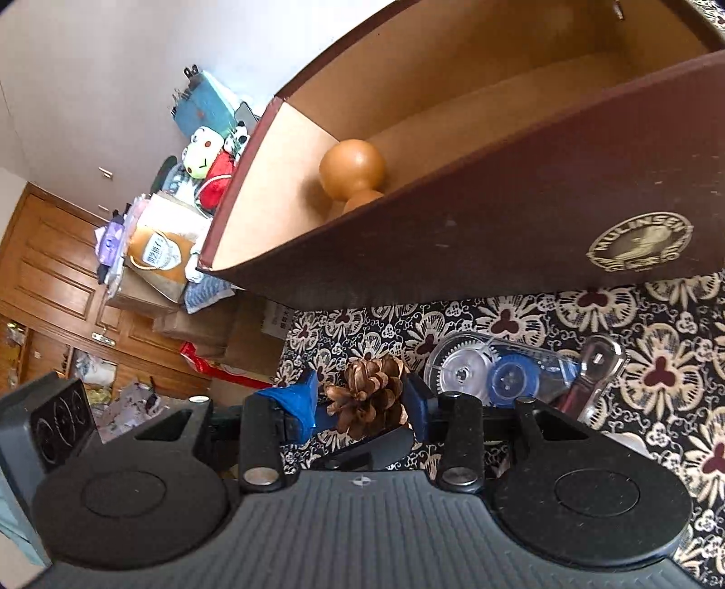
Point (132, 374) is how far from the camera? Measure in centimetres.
186.5 centimetres.
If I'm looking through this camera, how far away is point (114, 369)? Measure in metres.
1.818 metres.
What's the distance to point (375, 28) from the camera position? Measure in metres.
0.193 metres.
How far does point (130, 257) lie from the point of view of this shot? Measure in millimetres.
668 millimetres.
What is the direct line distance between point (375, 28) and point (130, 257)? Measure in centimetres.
75.0 centimetres.
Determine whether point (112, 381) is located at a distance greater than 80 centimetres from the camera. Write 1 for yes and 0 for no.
1
